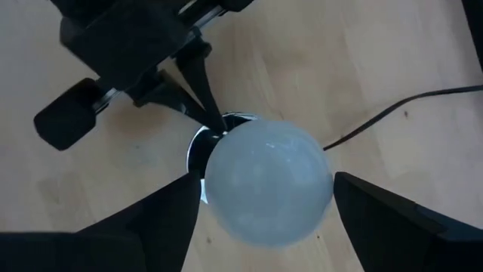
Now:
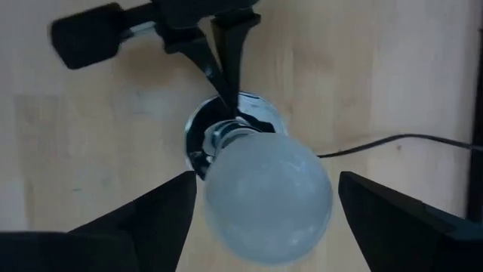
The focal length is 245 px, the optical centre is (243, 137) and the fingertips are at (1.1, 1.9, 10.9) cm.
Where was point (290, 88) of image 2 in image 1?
[272, 94]
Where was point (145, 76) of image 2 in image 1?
[137, 129]
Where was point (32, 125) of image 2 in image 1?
[59, 203]
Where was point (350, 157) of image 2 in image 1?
[356, 139]
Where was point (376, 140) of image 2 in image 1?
[378, 114]
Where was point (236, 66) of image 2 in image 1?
[209, 95]
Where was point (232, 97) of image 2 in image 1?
[217, 123]
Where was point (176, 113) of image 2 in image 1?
[175, 151]
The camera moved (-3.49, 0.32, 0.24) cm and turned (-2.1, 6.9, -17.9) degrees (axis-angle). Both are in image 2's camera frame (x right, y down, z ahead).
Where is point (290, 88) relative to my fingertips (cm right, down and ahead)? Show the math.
Same point in image 1: (272, 94)
Lens distortion: small
Without the rotation = (272, 94) rotated by (2.1, -6.9, 17.9) degrees = (256, 92)
Shift in x = 256 - 290 = -34 px
Pixels from centre = 256 - 243 = 13 px
Depth = (focal length · move right - pixels from centre · move ahead) / shift = (245 · (-3.49) - 13 · 0.24) / (-34) = (-855.05 - 3.12) / (-34) = -858.17 / (-34) = 25.2 cm
Right of the camera = (x - centre x) · depth / focal length = (290 - 243) · 25.2 / 245 = 4.8 cm
Down from the camera = (y - centre y) · depth / focal length = (88 - 137) · 25.2 / 245 = -5.0 cm
Offset = (right, down, depth) - fingertips = (4.8, -5.0, 25.2) - (1.1, 1.9, 10.9) = (3.7, -6.9, 14.3) cm
Would the fingertips close on that exact spot? no
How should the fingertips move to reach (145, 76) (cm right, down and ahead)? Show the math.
Same point in image 1: (137, 129)
Lens distortion: small
Without the rotation = (137, 129) rotated by (2.1, -6.9, 17.9) degrees = (110, 80)
Shift in x = 110 - 145 = -35 px
Pixels from centre = 110 - 243 = -133 px
Depth = (focal length · move right - pixels from centre · move ahead) / shift = (245 · (-3.49) - (-133) · 0.24) / (-35) = (-855.05 - (-31.92)) / (-35) = -823.13 / (-35) = 23.5 cm
Right of the camera = (x - centre x) · depth / focal length = (145 - 243) · 23.5 / 245 = -9.4 cm
Down from the camera = (y - centre y) · depth / focal length = (76 - 137) · 23.5 / 245 = -5.9 cm
Offset = (right, down, depth) - fingertips = (-9.4, -5.9, 23.5) - (1.1, 1.9, 10.9) = (-10.5, -7.8, 12.6) cm
Would the fingertips close on that exact spot? no
